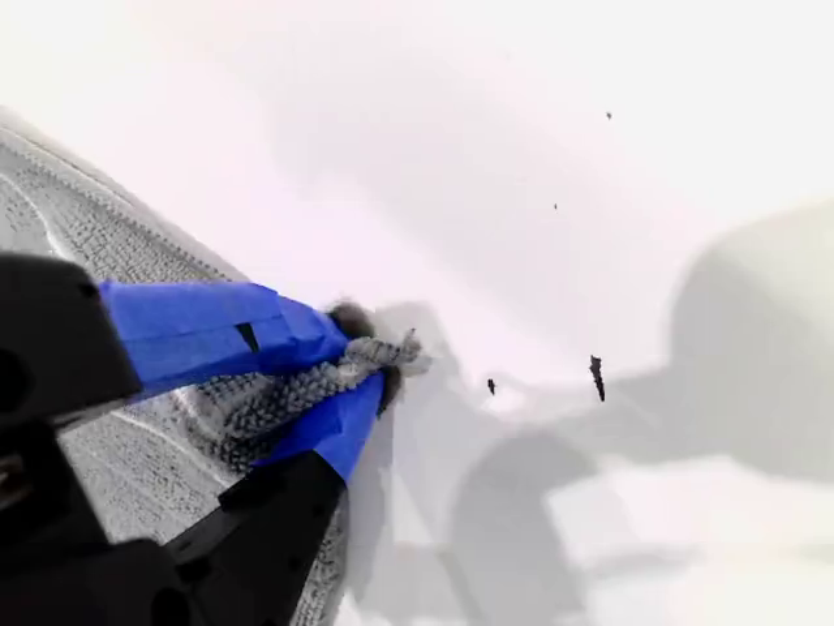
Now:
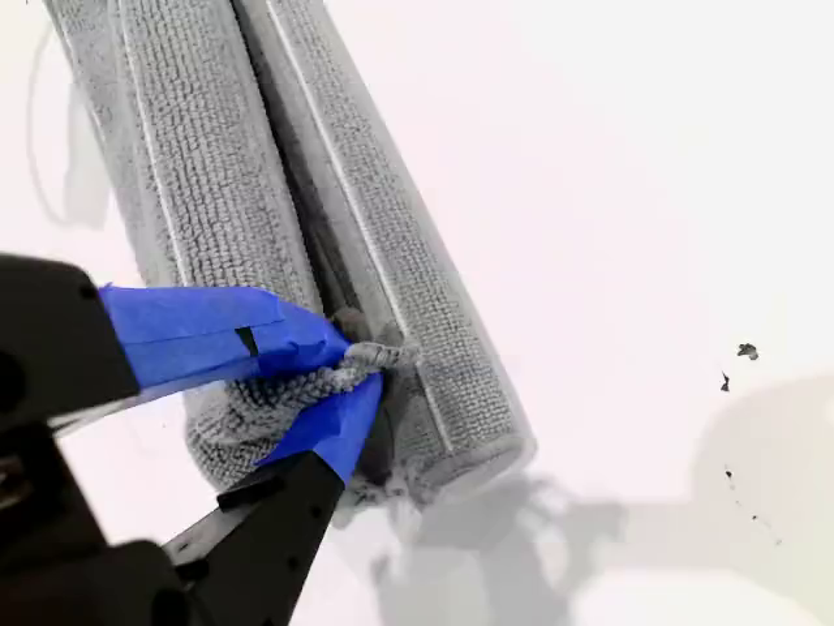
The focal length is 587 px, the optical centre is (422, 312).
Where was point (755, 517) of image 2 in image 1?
out of view
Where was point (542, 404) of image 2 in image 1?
out of view
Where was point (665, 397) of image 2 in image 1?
out of view
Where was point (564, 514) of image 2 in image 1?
out of view
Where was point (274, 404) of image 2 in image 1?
moved
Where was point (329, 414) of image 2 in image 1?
on the gripper
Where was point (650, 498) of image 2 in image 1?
out of view
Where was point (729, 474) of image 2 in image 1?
out of view
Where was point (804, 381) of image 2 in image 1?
out of view
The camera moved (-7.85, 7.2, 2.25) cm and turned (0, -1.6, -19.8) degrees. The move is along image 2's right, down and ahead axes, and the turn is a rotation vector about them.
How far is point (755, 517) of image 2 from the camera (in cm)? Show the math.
Match in image 1: out of view, so can't triangulate
Estimated depth ≈ 11.9 cm
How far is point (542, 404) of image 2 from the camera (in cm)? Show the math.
Match in image 1: out of view, so can't triangulate
Estimated depth ≈ 13.7 cm
